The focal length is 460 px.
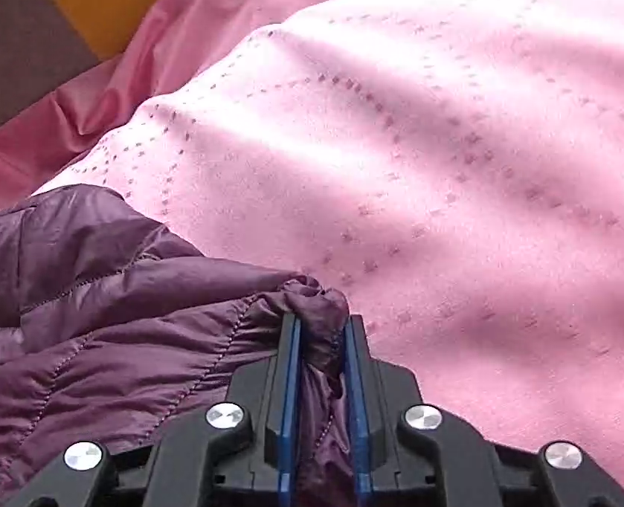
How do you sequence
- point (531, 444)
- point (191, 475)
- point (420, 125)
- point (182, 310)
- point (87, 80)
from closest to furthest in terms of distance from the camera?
point (191, 475), point (531, 444), point (182, 310), point (420, 125), point (87, 80)

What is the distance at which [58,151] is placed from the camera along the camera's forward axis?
2.374ft

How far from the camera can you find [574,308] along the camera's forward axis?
4.43 inches

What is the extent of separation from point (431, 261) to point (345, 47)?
0.113 m

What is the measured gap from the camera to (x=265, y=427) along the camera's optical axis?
81 mm

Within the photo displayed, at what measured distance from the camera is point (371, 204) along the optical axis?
15.1 centimetres

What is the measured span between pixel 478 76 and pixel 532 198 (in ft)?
0.184

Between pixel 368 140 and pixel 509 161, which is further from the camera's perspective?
pixel 368 140

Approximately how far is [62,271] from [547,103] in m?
0.197

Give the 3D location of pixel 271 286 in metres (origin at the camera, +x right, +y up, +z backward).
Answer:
(-0.011, -0.009, -0.130)

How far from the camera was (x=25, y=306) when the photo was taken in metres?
0.171

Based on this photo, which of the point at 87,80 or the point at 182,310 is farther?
the point at 87,80

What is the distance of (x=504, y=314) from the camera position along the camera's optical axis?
0.395 feet

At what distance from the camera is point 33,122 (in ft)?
2.358

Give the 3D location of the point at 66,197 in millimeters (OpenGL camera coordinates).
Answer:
(-110, 23, -186)

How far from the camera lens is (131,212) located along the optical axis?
180 millimetres

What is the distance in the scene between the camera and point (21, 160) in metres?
0.749

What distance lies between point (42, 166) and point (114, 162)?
0.676 meters

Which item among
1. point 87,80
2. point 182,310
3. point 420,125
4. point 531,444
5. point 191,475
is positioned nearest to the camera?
point 191,475

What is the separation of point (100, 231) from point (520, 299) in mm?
154

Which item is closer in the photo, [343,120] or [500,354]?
[500,354]

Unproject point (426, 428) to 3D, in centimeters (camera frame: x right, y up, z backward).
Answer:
(2.0, -3.1, -7.5)

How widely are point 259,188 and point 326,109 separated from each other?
0.138ft
